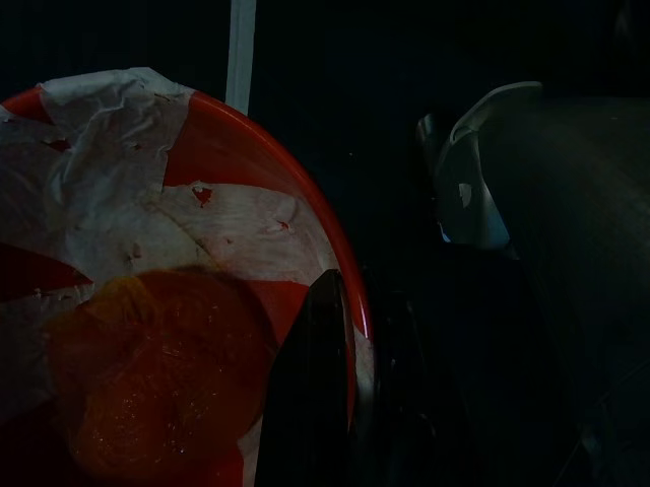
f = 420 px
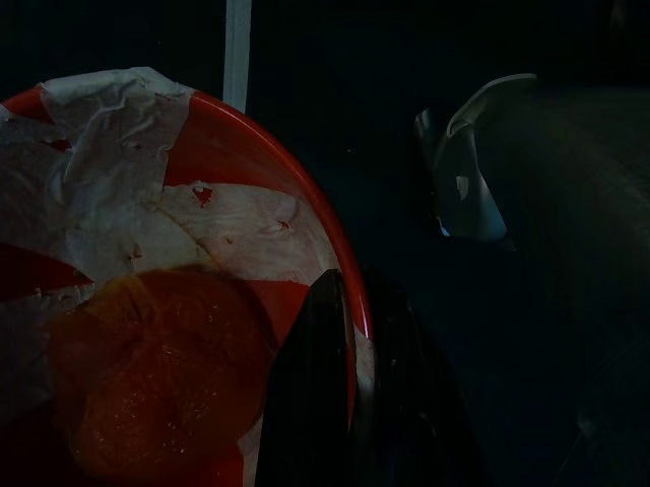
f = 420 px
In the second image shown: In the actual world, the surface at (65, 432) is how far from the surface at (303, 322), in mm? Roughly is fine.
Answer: about 125 millimetres
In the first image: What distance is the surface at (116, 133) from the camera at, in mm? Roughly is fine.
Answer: about 108 millimetres
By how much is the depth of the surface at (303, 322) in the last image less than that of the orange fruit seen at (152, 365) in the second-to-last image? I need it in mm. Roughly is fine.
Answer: 54 millimetres
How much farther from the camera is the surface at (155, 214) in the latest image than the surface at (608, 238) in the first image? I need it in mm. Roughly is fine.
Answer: 23 millimetres
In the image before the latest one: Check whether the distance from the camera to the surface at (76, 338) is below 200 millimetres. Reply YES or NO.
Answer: YES
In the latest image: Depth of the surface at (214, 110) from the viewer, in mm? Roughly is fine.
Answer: about 92 millimetres
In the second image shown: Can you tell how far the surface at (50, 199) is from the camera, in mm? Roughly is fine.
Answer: about 132 millimetres
